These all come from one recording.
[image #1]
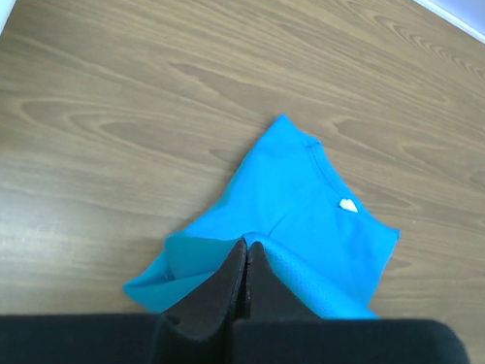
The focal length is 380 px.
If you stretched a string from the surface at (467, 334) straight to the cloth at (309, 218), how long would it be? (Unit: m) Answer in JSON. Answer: {"result_m": 0.276}
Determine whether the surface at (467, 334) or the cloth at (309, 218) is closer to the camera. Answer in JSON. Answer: {"result": "cloth at (309, 218)"}
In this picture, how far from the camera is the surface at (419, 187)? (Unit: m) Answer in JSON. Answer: {"result_m": 0.469}
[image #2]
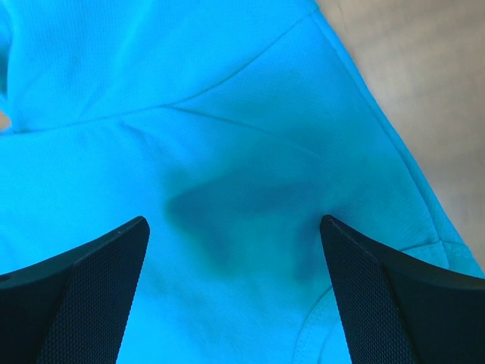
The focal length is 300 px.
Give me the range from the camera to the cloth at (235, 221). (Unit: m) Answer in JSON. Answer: {"result_m": 0.160}
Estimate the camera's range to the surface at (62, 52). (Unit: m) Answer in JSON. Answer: {"result_m": 0.148}
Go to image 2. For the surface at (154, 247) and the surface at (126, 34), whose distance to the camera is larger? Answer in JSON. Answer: {"result": "surface at (154, 247)"}
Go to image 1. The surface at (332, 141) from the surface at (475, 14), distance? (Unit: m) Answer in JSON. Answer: {"result_m": 0.371}
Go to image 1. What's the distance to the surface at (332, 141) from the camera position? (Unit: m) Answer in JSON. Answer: {"result_m": 0.423}
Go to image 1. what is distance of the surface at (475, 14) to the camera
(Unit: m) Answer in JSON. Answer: {"result_m": 0.578}
